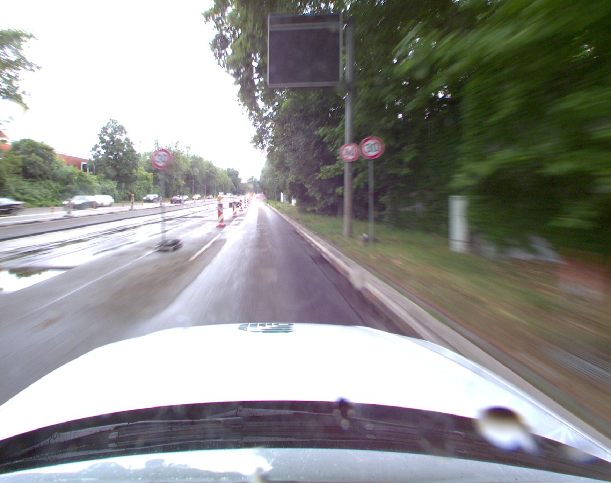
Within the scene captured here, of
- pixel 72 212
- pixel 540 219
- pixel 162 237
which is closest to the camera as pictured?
pixel 540 219

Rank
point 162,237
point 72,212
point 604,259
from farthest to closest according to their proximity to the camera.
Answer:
point 72,212, point 162,237, point 604,259

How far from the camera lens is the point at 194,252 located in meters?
9.20

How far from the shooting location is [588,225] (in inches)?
301

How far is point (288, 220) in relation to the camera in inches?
860

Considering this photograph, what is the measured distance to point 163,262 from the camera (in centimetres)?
787

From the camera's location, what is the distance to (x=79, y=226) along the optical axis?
15.9 m

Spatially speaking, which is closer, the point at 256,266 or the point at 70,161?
the point at 256,266

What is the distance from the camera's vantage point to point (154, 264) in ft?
24.9

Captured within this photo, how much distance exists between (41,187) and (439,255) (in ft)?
146

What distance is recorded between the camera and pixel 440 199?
12.2 m

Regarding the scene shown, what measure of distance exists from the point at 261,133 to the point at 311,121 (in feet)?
44.2

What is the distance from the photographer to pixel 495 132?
26.7ft

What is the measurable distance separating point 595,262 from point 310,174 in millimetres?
13494

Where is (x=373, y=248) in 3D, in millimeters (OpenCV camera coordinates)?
(1604, 133, 8808)

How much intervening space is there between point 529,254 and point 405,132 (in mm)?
5863

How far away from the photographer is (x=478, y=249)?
858cm

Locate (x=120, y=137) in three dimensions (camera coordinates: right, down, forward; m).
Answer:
(-34.05, -18.49, 56.18)

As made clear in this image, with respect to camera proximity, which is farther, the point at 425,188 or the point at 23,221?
the point at 23,221

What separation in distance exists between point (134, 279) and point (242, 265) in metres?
2.30

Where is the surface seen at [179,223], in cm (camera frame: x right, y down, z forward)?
(-728, -98, 1862)

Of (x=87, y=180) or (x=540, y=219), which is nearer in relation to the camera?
(x=540, y=219)

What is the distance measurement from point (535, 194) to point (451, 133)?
4.28m
